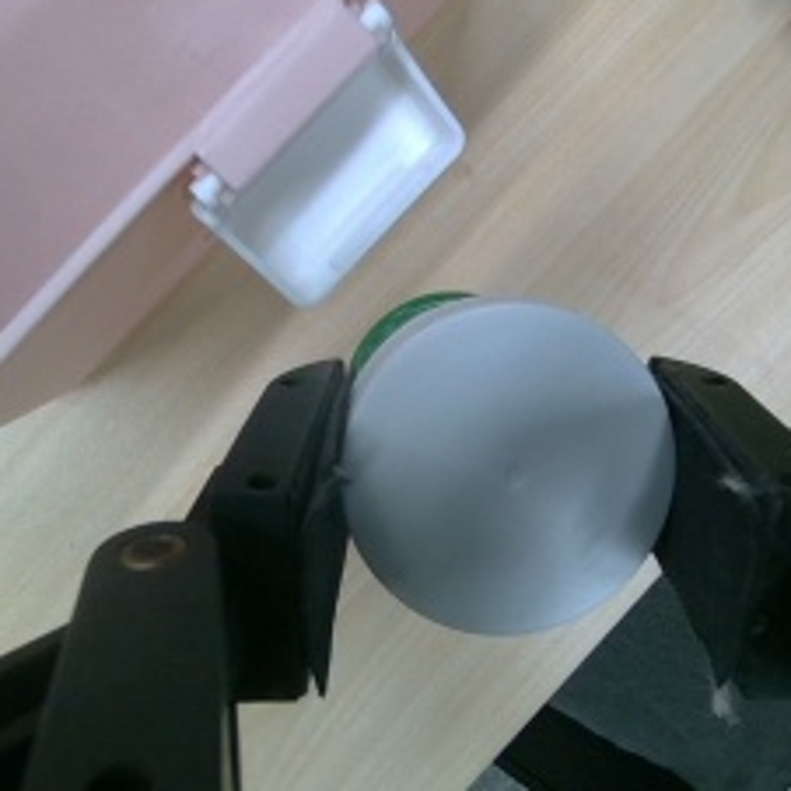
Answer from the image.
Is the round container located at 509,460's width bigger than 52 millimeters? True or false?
False.

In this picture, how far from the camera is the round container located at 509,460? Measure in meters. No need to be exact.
Roughly 0.09 meters from the viewpoint.

